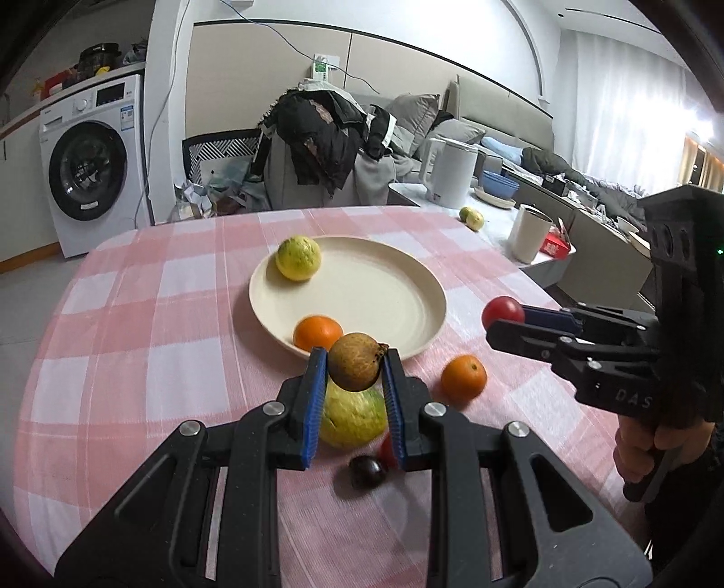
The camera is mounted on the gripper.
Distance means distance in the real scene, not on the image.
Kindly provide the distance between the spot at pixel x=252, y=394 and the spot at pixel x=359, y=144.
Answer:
about 119.5 centimetres
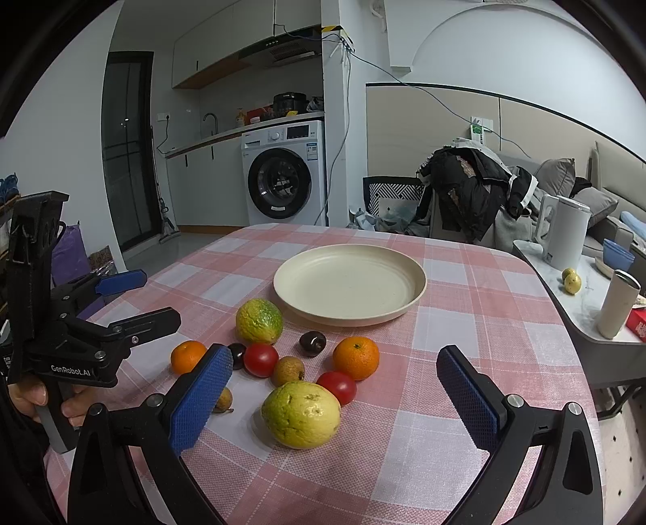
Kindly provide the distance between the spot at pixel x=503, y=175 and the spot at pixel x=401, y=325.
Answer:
about 118.0 centimetres
